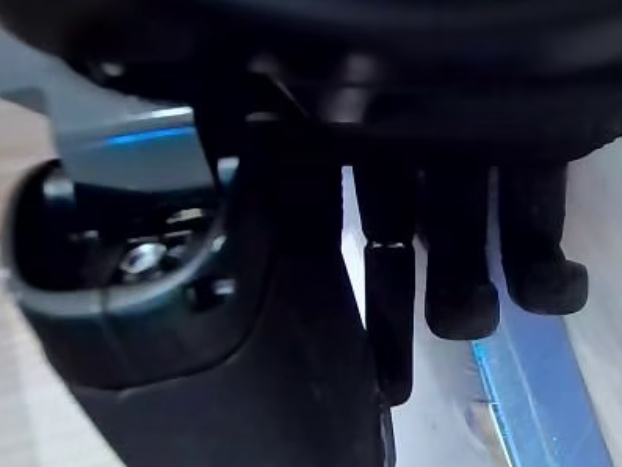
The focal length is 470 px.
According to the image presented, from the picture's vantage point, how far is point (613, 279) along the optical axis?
131 mm

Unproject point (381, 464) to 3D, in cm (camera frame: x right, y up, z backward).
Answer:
(1.4, -4.6, -8.9)

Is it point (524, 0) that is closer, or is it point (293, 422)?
point (524, 0)

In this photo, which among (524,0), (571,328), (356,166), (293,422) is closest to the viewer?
(524,0)

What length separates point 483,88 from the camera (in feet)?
0.166

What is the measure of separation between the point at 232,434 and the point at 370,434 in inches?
1.28

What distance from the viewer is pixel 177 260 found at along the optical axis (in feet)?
0.163

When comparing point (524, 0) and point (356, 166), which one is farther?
point (356, 166)

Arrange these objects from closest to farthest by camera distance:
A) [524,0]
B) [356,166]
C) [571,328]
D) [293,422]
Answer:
[524,0]
[293,422]
[356,166]
[571,328]

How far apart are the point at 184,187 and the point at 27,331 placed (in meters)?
0.391

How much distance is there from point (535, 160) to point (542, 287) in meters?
0.032

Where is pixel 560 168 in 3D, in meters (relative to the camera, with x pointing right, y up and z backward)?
(0.066, 0.018, -0.120)

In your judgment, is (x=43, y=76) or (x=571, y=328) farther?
(x=571, y=328)

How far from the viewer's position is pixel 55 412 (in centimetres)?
35.8

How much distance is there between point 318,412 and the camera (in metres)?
0.065

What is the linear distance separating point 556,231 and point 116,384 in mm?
113

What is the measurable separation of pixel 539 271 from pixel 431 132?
7.1 cm

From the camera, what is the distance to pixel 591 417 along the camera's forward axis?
15.1cm

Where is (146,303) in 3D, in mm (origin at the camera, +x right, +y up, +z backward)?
(-15, -7, -46)

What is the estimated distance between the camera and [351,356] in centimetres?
7.3

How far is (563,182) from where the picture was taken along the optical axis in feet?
0.403

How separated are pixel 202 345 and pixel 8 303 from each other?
15.97 inches

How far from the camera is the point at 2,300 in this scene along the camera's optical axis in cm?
39.3
